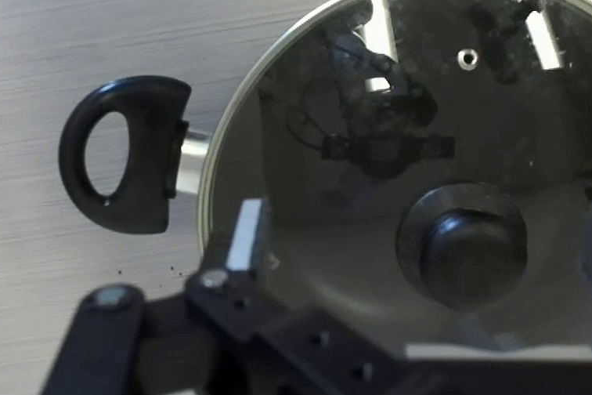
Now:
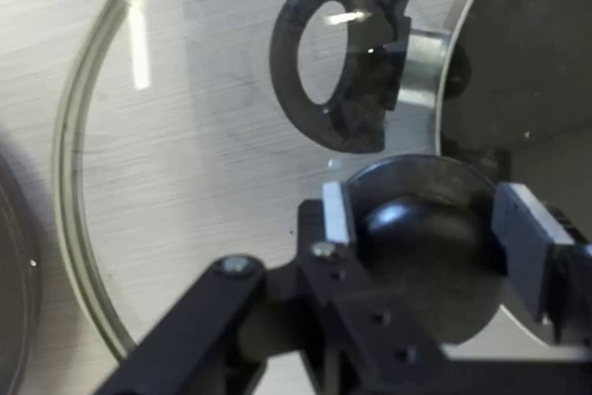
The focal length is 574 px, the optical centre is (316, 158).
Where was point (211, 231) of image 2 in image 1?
[43, 268]
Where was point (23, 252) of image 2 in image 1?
out of view
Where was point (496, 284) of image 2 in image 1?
moved
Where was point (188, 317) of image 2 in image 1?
on the gripper
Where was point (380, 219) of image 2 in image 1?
moved
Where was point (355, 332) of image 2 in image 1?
on the gripper
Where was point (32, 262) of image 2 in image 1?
out of view
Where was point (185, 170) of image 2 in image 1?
[20, 212]
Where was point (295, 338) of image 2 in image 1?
on the gripper
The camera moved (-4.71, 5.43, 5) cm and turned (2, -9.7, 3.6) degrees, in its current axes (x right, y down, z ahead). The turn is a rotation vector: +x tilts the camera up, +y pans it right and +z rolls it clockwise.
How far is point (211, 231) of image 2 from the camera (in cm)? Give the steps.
Match in image 1: (43, 268)
Lens distortion: small
Corrected for the turn = (43, 268) rotated by (-2, 9.7, -3.6) degrees = (160, 295)
Shift in y = 295 - 231 = 64 px
Pixels from centre = 295 - 158 = 137 px
Depth = (focal length * move down - pixels from centre * move ahead) / shift = (574 * 5.43 - 137 * 5) / 64 = (3116.82 - 685) / 64 = 2431.82 / 64 = 38.0 cm
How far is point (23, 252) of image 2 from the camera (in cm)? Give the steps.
Match in image 1: out of view, so can't triangulate
Estimated depth: about 34.3 cm
